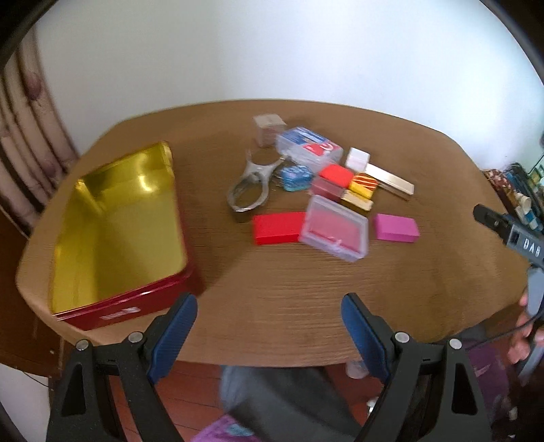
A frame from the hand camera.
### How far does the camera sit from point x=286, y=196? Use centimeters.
25.0 centimeters

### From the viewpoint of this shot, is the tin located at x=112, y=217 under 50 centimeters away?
Yes

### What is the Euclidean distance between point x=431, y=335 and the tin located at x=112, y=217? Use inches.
16.7 inches

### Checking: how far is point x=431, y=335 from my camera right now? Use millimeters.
152 millimeters

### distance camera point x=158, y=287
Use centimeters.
14.1 centimeters

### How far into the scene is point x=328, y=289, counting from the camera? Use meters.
0.186 meters

